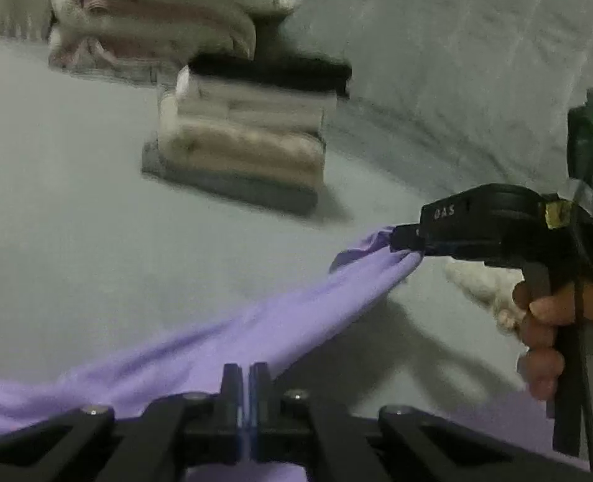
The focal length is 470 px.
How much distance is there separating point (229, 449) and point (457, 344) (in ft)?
1.108

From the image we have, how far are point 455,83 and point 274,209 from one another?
0.526m

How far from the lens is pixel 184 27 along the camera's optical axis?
99.2cm

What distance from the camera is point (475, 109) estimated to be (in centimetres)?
78.9

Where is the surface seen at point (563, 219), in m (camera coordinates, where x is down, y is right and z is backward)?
(-0.012, 0.132, -0.201)

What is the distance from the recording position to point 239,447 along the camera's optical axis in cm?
9.4

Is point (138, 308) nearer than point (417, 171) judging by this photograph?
Yes

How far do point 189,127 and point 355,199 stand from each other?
0.285 metres

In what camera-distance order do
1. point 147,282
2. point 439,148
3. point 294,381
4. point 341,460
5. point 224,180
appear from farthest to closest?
point 439,148, point 224,180, point 147,282, point 294,381, point 341,460

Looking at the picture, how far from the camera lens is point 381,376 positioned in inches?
11.94

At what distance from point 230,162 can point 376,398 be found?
1.019ft

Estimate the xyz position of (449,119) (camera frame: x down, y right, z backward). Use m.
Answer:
(-0.228, 0.289, -0.822)

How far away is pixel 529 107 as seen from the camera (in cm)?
71.7

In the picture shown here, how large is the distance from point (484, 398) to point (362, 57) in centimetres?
85.0

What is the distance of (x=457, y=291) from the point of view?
0.500 m

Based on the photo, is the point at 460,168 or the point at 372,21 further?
the point at 372,21

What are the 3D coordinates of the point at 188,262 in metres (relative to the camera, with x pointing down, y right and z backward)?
(0.016, -0.082, -0.346)

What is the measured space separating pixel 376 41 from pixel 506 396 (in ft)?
2.782

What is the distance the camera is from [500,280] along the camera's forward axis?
0.486 meters

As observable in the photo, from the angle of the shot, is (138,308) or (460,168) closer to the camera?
(138,308)

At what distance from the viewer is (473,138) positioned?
783 millimetres

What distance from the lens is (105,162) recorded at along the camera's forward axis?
1.553 ft

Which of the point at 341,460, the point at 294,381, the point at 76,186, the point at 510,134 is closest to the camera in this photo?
the point at 341,460
